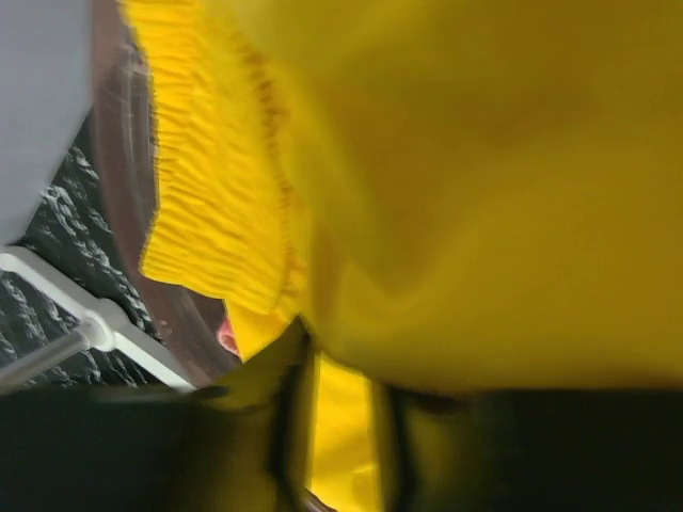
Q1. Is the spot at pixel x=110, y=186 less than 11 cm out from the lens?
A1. No

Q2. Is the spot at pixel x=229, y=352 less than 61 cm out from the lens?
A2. Yes

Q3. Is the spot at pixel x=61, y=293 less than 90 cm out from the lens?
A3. Yes

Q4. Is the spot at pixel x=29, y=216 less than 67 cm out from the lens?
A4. Yes

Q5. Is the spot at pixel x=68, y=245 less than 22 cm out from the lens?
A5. No

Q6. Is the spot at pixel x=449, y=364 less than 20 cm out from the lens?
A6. Yes

